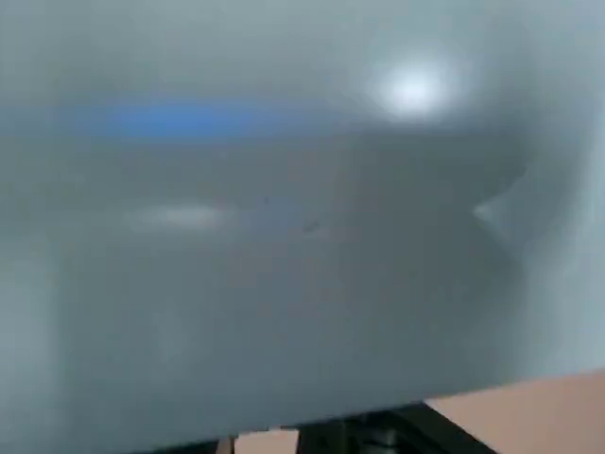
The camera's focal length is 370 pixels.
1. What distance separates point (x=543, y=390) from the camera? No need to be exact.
16 in
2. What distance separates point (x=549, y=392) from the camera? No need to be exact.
16 in
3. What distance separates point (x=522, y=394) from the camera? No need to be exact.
16 in
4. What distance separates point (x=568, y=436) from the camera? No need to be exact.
16 in
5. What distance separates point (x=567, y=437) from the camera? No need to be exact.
16 in
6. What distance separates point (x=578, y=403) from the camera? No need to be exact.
16 in
